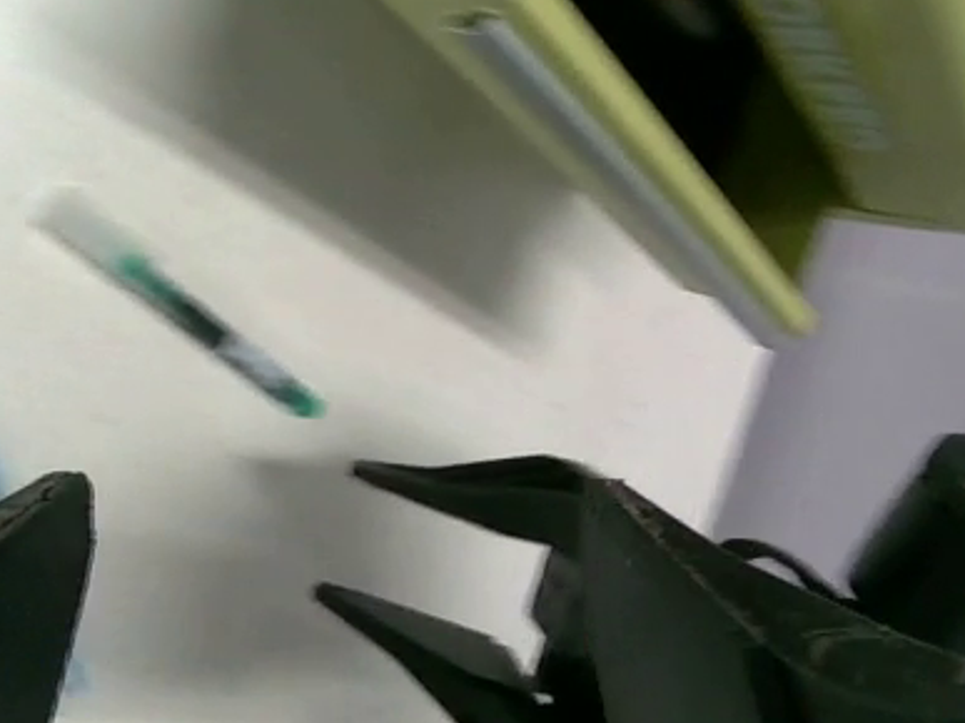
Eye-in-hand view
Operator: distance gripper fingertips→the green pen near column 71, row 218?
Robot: Around 198 mm
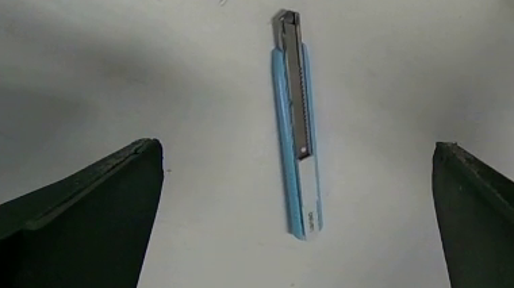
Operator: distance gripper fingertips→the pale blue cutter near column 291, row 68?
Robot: Around 111 mm
